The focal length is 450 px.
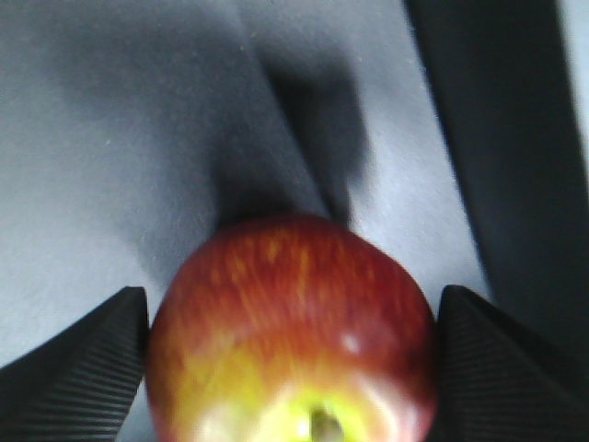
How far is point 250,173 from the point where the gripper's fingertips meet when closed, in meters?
0.05

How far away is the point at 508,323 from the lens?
0.10 m

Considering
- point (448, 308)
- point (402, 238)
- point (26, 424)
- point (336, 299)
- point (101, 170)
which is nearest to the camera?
point (26, 424)

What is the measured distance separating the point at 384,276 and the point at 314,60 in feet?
0.23

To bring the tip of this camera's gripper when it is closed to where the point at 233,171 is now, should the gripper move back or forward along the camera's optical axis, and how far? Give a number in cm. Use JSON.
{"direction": "forward", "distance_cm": 2.6}

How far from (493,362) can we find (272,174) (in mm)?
83

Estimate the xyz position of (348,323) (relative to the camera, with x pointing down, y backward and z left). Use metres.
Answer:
(0.023, -0.092, -0.011)

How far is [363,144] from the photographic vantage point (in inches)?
5.81

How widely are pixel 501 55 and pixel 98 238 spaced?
5.09 inches

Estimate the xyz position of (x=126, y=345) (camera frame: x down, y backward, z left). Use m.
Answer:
(0.031, -0.105, 0.038)

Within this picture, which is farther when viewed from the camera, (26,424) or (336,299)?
(336,299)

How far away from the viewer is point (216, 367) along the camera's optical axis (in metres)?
0.09

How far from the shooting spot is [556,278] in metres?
0.14

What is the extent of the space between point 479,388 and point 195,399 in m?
0.06

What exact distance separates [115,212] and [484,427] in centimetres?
11.9

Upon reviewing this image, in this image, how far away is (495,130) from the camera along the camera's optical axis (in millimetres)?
131

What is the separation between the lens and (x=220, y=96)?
0.447ft

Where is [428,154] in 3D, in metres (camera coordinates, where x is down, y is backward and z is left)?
(-0.018, -0.151, -0.045)

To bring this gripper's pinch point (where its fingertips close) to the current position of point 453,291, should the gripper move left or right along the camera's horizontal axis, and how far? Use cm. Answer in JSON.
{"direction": "right", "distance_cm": 4.0}

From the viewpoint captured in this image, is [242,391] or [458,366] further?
[458,366]

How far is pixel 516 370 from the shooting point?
0.09 meters

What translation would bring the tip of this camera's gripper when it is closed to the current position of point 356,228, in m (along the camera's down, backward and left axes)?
(-0.023, -0.040, -0.022)

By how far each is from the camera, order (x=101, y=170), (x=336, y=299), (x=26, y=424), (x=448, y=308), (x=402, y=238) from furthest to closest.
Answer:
(x=402, y=238) > (x=101, y=170) > (x=448, y=308) > (x=336, y=299) > (x=26, y=424)

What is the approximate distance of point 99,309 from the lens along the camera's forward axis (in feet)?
0.34

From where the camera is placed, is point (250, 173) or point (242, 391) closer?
point (242, 391)

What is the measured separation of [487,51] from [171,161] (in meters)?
0.09

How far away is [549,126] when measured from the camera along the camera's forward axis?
10.1 centimetres
